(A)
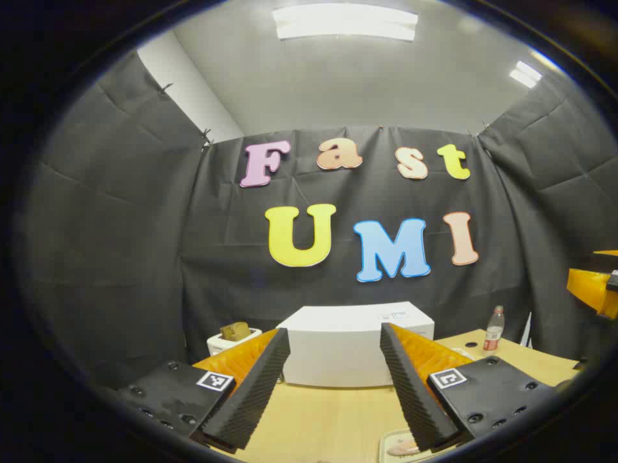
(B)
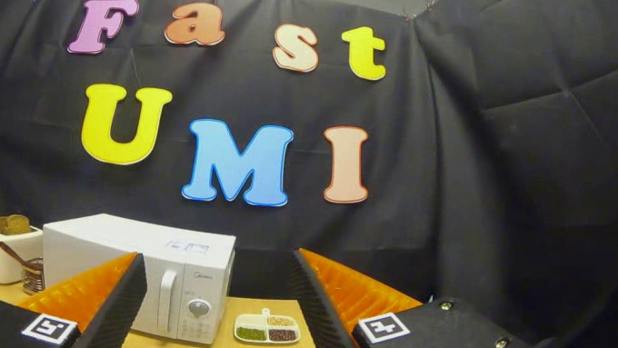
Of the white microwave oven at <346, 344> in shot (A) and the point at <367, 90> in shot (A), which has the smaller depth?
the white microwave oven at <346, 344> in shot (A)
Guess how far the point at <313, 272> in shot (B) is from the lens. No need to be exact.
14 cm
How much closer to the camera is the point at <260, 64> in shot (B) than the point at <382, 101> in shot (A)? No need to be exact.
96 cm
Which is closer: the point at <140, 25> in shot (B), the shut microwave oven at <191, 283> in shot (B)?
the shut microwave oven at <191, 283> in shot (B)
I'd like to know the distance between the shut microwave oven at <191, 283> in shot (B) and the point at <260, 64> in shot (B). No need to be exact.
86 cm
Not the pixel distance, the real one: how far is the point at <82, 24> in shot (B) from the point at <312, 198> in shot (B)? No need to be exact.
124 cm
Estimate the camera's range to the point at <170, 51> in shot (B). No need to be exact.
89 cm
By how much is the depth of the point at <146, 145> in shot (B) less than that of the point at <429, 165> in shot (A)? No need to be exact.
19 cm
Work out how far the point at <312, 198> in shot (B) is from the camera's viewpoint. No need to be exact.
97 cm
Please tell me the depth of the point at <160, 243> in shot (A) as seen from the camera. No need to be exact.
82 cm
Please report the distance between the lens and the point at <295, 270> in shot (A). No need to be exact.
93 cm
